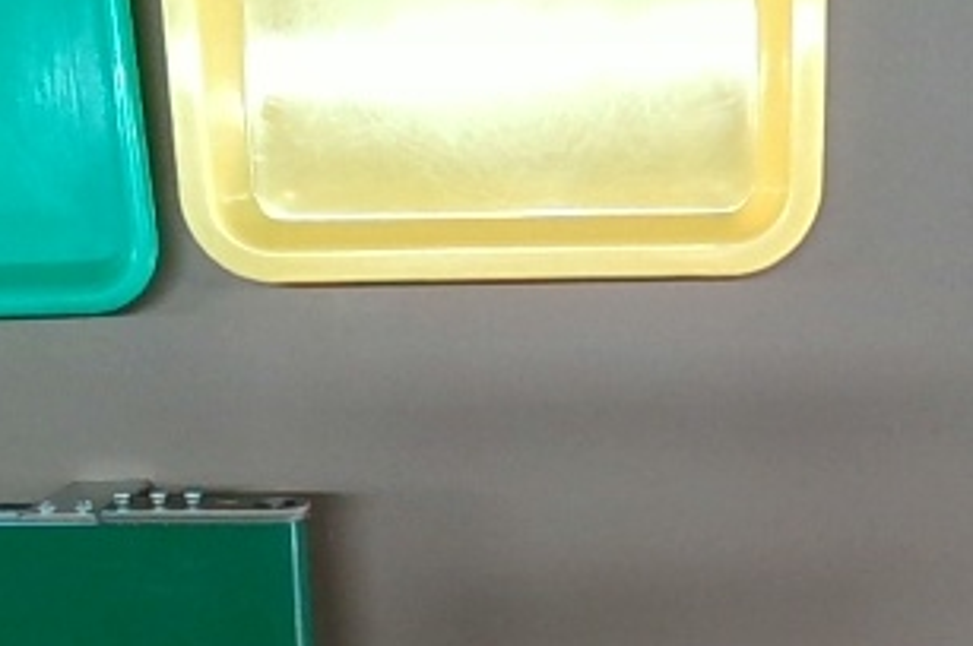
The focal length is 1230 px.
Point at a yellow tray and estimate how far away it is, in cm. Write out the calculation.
Pixel: (492, 248)
Edges: (163, 11), (825, 11)
Span in the image = 825 - 163 = 662 px
True span ≈ 26.6 cm
Depth = focal length · true span / span in the image = 1230 · 26.6 / 662 = 49.4 cm
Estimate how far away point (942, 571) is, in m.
0.57
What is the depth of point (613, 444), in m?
0.55
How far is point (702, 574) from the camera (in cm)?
56.7
